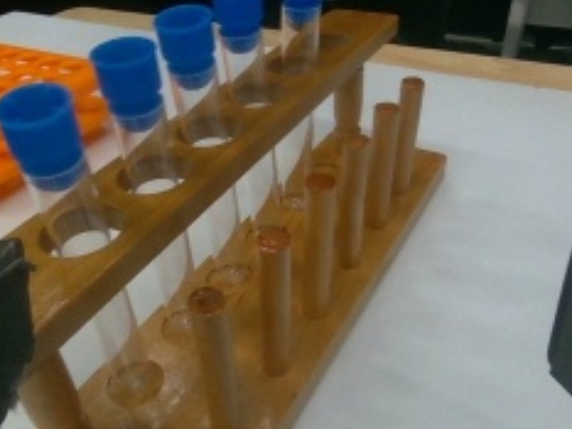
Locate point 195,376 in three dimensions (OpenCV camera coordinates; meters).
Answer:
(-0.032, 0.057, 0.183)

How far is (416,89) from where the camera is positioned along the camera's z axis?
231mm

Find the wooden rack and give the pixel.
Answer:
(231, 241)

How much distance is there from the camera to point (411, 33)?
1.877 metres

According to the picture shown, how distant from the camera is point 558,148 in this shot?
323 mm

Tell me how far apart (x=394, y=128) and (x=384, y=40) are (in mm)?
65

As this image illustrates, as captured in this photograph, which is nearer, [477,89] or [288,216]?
[288,216]

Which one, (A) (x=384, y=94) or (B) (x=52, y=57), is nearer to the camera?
(B) (x=52, y=57)

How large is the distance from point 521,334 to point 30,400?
176mm

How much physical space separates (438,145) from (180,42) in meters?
0.224

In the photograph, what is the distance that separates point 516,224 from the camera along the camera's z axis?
268mm

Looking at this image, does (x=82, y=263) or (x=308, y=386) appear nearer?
(x=82, y=263)

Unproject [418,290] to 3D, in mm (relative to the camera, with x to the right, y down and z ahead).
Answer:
(56, 33, 234)

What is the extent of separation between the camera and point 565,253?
0.251m

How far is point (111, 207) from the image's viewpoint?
0.469ft

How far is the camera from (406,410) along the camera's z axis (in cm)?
18.6

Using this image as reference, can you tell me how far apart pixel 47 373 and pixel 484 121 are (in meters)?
0.309

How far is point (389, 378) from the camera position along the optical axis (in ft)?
0.647
